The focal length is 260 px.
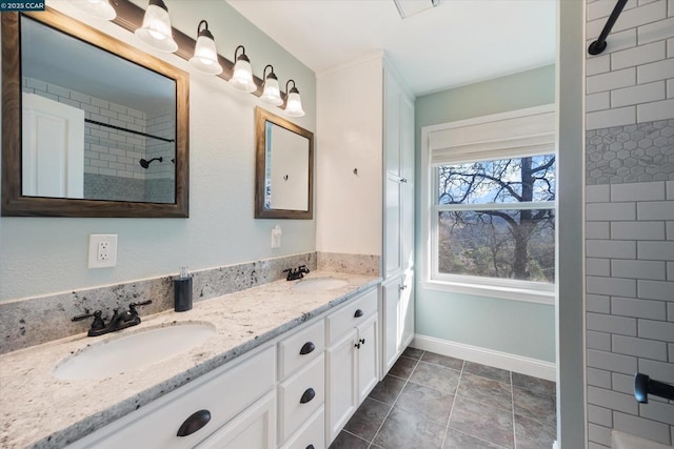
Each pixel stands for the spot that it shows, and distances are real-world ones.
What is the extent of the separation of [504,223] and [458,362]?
4.18ft

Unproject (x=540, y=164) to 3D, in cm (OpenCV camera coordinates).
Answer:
(166, -49, 215)

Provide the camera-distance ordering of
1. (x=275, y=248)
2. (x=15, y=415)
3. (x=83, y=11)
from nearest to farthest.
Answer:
(x=15, y=415)
(x=83, y=11)
(x=275, y=248)

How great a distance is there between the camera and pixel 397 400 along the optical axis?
5.93ft

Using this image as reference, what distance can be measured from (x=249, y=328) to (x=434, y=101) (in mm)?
2507

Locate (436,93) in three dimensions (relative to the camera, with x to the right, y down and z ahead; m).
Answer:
(0.94, -1.24, 2.48)

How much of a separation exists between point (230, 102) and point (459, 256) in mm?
2227

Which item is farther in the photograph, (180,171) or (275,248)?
(275,248)

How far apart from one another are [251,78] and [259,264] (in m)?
1.04

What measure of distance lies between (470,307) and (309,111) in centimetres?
215

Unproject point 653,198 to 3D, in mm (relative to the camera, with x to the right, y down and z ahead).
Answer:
(1092, -91, 910)

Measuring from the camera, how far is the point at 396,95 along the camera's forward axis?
2.13 metres

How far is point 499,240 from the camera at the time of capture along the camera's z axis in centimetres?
230

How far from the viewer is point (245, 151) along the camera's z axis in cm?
153

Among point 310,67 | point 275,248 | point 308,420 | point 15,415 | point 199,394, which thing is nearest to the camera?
point 15,415

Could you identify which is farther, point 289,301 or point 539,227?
point 539,227

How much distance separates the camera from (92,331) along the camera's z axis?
2.94ft

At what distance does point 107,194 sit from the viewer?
0.99 metres

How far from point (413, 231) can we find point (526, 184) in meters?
0.99

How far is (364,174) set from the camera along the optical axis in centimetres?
195

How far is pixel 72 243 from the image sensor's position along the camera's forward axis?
35.7 inches

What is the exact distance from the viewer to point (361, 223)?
197 cm

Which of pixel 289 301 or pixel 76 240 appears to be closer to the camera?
pixel 76 240
